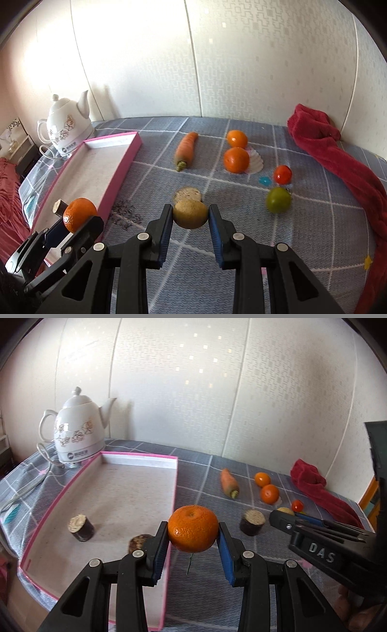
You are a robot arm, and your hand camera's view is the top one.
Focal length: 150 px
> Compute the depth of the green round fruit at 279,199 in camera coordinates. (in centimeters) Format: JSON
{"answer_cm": 15.2}
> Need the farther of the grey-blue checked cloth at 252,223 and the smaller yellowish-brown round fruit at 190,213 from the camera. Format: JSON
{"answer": "grey-blue checked cloth"}
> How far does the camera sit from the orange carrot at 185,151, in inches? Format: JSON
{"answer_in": 9.2}
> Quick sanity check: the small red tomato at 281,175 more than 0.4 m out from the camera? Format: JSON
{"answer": false}
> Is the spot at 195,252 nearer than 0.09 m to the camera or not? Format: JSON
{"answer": false}
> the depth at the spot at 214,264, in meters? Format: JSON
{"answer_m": 0.140}
